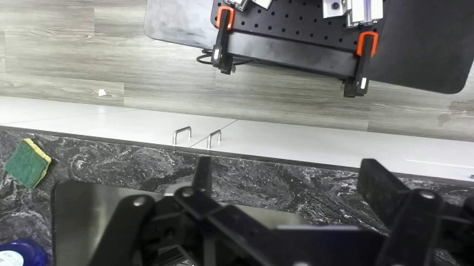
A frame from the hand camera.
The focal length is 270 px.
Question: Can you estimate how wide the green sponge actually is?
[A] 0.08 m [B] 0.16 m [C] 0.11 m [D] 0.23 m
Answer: A

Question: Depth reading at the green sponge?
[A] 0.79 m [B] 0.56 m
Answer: B

